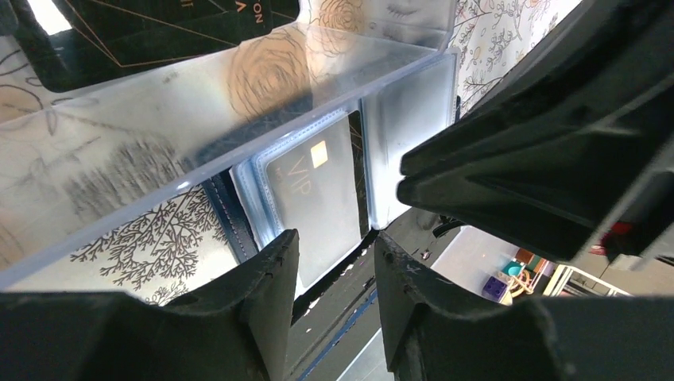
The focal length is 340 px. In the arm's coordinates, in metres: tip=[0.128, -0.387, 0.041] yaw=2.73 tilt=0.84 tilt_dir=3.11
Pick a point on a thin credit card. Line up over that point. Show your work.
Thin credit card: pixel (92, 41)
Spot straight below the gripper: (304, 218)
Offset right in the image ≈ -0.058 m
Offset up in the image ≈ 0.083 m
Image right, in the arm's axes = (cos(yaw), sin(yaw)) = (cos(2.73), sin(2.73)) = (-0.916, 0.400)
Image up, in the arm's axes = (-sin(yaw), cos(yaw)) = (-0.400, -0.916)
Move = offset right · image right + offset up · image up = -0.058 · (-0.916, 0.400) + 0.083 · (-0.400, -0.916) = (0.020, -0.099) m
Goal = tip + move = (0.128, -0.387) + (0.020, -0.099) = (0.148, -0.486) m
Length of the move = √(0.020² + (-0.099)²) = 0.101 m
Lined up already (within 0.02 m)? 0.101 ≥ 0.02, so no
